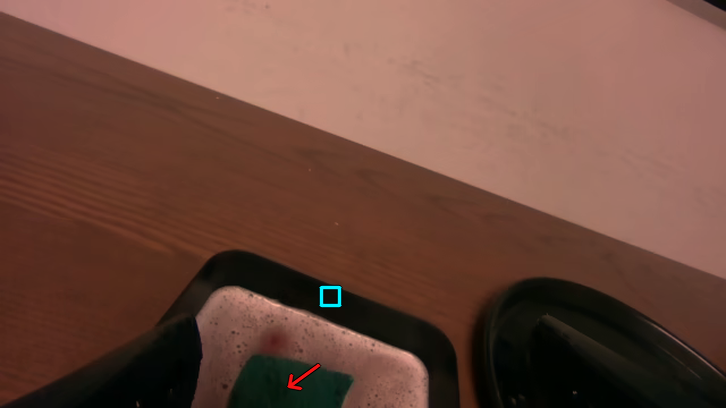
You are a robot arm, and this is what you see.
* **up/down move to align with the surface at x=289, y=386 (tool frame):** Down: 4 inches
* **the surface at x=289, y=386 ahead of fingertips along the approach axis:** 3 inches
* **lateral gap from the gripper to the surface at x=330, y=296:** Left: 1 inch
